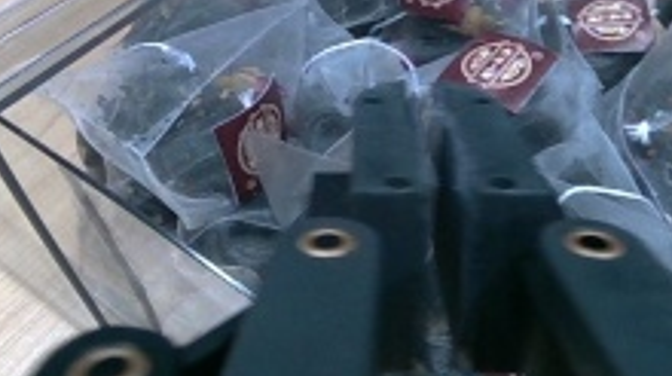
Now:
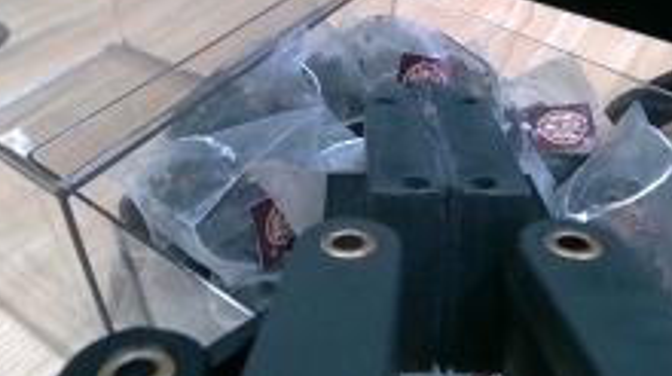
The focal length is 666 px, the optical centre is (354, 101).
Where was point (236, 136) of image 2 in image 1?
[199, 40]
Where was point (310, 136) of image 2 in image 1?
[294, 39]
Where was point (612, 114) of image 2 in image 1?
[670, 4]
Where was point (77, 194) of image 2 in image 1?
out of view
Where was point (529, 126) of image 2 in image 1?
[569, 20]
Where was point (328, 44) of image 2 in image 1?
out of view
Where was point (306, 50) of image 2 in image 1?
out of view
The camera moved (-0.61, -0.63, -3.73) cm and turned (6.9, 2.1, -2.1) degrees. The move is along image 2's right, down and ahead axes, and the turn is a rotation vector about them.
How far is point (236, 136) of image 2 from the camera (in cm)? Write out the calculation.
In image 1: (199, 40)
Lens distortion: small
With the camera's turn undone = (199, 40) rotated by (-6.9, -2.1, 2.1) degrees = (175, 114)
Disparity in x = 175 - 236 = -61 px
Pixels from centre = 175 - 354 = -179 px
Depth = (focal length * move right - pixels from centre * move ahead) / disparity = (666 * (-0.61) - (-179) * (-3.73)) / (-61) = (-406.26 - 667.67) / (-61) = -1073.93 / (-61) = 17.6 cm
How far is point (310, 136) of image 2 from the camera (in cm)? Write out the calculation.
In image 1: (294, 39)
Lens distortion: small
With the camera's turn undone = (294, 39) rotated by (-6.9, -2.1, 2.1) degrees = (270, 117)
Disparity in x = 270 - 310 = -40 px
Pixels from centre = 270 - 354 = -84 px
Depth = (focal length * move right - pixels from centre * move ahead) / disparity = (666 * (-0.61) - (-84) * (-3.73)) / (-40) = (-406.26 - 313.32) / (-40) = -719.58 / (-40) = 18.0 cm
